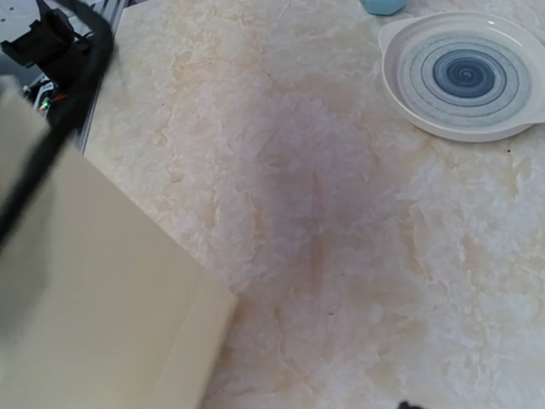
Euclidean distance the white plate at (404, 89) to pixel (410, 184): 114 mm
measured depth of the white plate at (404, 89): 450 mm
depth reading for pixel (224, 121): 505 mm
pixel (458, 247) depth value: 365 mm
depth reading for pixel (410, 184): 406 mm
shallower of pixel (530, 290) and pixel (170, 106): pixel (530, 290)
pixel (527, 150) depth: 389 mm
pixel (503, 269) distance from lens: 344 mm
